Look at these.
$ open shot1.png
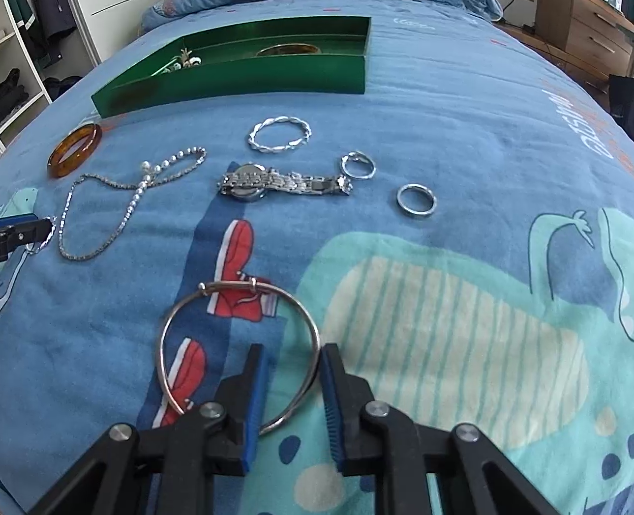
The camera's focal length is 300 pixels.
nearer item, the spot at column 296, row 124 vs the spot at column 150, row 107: The spot at column 296, row 124
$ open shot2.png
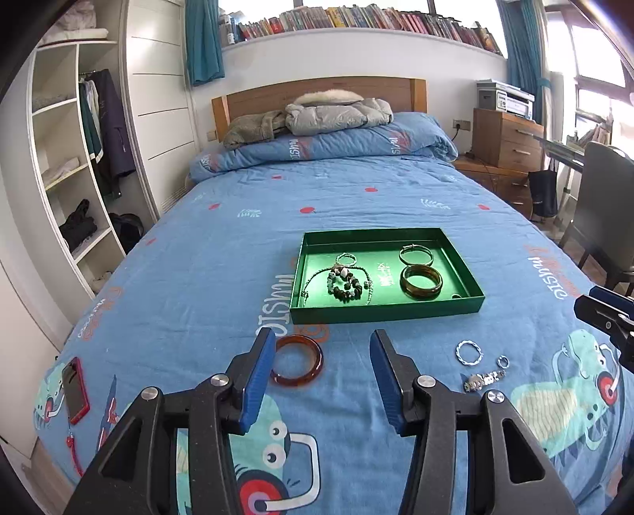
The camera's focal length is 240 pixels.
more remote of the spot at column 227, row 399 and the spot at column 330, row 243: The spot at column 330, row 243
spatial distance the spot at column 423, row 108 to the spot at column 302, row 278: 170.3 cm
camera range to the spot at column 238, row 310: 39.3 cm
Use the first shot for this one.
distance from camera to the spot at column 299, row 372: 10.8 cm
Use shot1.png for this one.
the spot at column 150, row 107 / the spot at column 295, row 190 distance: 22.3 cm
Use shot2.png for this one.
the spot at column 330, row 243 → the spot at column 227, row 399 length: 46.6 cm
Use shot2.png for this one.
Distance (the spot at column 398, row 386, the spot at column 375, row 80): 186.8 cm
